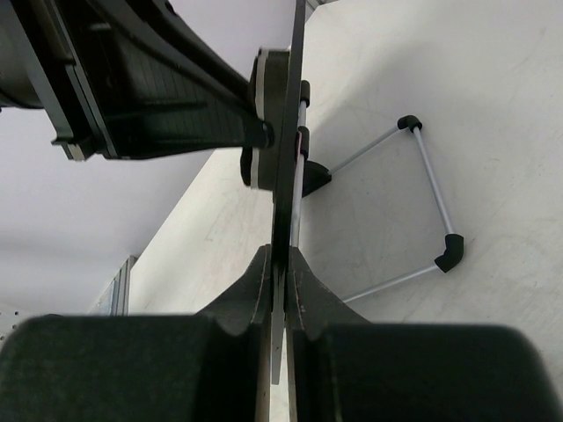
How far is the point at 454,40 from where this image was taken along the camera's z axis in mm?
329

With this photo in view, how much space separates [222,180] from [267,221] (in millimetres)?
224

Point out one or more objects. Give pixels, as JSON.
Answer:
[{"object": "board", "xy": [290, 115]}]

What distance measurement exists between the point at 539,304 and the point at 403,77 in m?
0.265

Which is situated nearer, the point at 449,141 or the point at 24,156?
the point at 449,141

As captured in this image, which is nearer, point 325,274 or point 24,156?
point 325,274

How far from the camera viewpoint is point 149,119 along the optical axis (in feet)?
0.568

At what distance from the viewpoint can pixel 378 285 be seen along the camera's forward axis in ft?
0.842

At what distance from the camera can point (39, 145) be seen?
0.670m

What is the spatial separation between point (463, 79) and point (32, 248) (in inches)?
34.04

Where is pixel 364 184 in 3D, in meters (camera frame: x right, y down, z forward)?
(0.078, -0.030, 0.325)

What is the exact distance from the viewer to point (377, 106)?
369 mm

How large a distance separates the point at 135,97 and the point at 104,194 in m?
0.668

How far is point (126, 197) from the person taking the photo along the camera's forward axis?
2.527ft

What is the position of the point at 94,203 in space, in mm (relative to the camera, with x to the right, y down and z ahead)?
(-415, -27, 753)

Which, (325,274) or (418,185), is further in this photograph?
(325,274)

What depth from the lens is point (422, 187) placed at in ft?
0.888

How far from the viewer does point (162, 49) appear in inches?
6.02
